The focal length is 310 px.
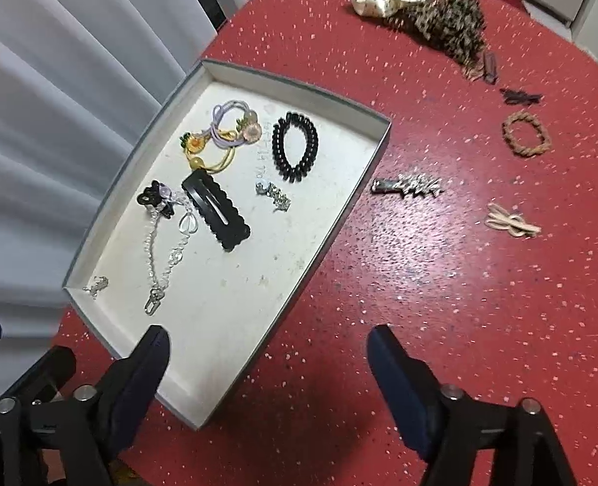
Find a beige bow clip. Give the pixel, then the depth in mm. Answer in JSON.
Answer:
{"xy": [513, 222], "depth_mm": 218}

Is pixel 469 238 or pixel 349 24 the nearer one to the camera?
pixel 469 238

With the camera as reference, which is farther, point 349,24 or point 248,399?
point 349,24

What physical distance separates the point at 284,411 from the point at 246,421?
0.036m

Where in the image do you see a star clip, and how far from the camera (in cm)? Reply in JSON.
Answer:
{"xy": [410, 184], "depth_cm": 23.6}

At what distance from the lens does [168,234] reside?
0.272 m

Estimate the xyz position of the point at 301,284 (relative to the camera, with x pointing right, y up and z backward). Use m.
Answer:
(0.002, -0.030, -0.222)

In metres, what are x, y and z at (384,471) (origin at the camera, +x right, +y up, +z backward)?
(0.078, -0.189, -0.197)

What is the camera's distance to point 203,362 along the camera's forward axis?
242mm

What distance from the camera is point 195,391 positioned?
23.8 cm

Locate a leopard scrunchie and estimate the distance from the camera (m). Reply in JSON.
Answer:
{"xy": [450, 23], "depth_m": 0.232}

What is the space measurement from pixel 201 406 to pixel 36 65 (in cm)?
47.3

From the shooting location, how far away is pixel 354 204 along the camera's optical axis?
244 millimetres

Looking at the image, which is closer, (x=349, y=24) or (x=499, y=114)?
(x=499, y=114)

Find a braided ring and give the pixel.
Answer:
(525,133)

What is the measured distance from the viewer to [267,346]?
234mm

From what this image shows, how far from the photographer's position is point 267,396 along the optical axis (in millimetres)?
229

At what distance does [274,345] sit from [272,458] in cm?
10.5

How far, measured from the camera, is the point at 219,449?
224mm

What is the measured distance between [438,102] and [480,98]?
5.1cm

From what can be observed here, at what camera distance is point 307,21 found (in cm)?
30.5
